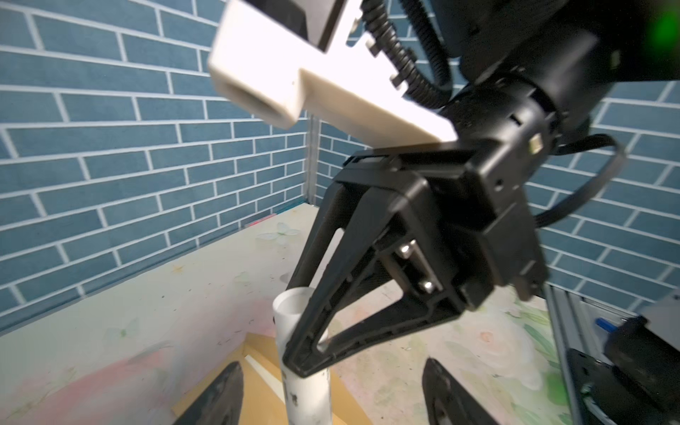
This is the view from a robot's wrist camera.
1. How far does the envelope at 258,367 sit to either side of the jaws? Tell me briefly.
Looks like 10.0 cm left.
2. For alignment with the letter at 307,393, how should the TCP move sideways and vertically in the tool frame? Tell me briefly.
Move the gripper 1.0 cm left and 2.8 cm down.
3. What's the z-distance of the envelope at 258,367 from the camera? Tell me briefly.
33.9 cm from the camera.
4. How much more must the gripper move forward for its fingers to be level with the letter at 307,393? Tell me briefly.
0.9 cm more.
